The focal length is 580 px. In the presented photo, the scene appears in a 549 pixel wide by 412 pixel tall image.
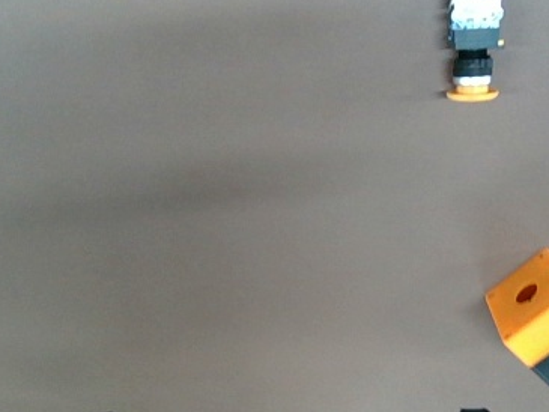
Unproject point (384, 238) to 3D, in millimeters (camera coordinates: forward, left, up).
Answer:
(505, -97, -28)

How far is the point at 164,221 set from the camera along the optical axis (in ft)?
1.722

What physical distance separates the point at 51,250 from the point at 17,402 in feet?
0.622

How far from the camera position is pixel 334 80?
46.0 centimetres

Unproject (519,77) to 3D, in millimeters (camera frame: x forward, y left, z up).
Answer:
(440, -192, 101)

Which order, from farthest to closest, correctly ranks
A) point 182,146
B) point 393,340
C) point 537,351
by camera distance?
point 393,340, point 182,146, point 537,351

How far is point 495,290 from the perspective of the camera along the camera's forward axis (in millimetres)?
504

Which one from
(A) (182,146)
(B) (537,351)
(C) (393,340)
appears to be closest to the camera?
(B) (537,351)

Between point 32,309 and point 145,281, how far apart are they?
0.390 feet

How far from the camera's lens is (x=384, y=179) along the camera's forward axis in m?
0.485

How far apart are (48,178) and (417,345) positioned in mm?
366

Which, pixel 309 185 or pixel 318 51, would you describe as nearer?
pixel 318 51

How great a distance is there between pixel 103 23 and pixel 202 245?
20.1 cm

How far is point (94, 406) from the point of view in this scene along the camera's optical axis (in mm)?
615

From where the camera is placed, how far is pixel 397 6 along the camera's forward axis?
433 millimetres

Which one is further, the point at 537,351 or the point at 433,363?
the point at 433,363

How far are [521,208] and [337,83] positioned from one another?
0.619 feet

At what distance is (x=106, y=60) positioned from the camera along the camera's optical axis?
1.568 ft

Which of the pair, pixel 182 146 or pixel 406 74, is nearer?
pixel 406 74

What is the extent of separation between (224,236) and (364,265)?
0.417 feet

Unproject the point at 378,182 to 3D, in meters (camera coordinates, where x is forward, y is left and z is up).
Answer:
(0.487, -0.088, 0.020)

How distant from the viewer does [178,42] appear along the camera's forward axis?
465mm

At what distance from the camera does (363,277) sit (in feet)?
1.711
